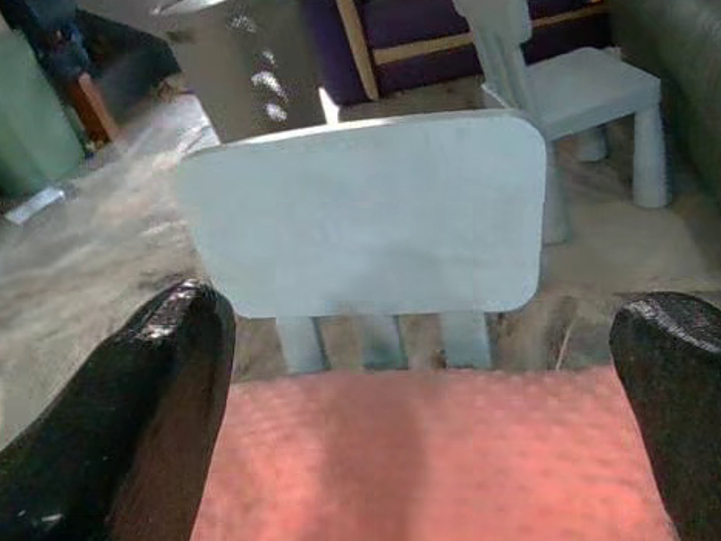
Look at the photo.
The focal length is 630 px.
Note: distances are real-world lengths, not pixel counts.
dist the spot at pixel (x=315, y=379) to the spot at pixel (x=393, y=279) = 120mm
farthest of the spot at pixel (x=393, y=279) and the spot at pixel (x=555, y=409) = the spot at pixel (x=393, y=279)
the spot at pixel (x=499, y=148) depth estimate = 503mm
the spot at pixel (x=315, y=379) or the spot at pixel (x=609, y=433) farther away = the spot at pixel (x=315, y=379)
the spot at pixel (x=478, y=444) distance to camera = 490mm
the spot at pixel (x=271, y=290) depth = 653mm
